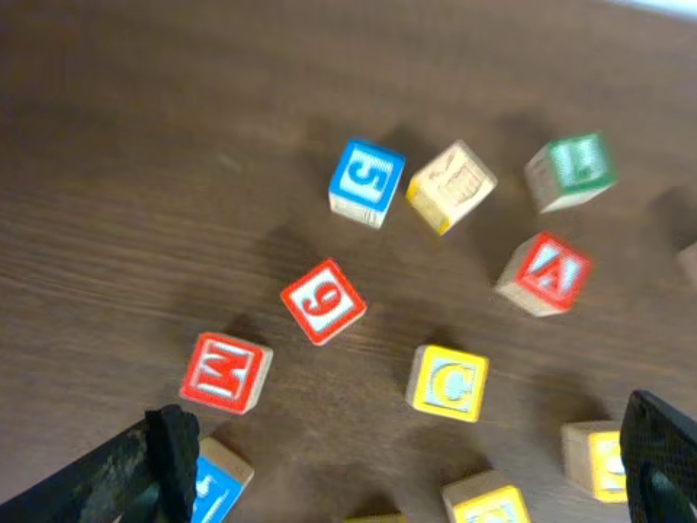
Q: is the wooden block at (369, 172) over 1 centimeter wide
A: yep
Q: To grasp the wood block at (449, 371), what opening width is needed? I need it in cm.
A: 3.4 centimeters
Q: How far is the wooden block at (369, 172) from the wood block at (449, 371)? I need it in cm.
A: 10.5 centimeters
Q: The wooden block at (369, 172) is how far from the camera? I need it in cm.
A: 23.9 centimeters
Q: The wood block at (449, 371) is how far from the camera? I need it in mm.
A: 223 millimeters
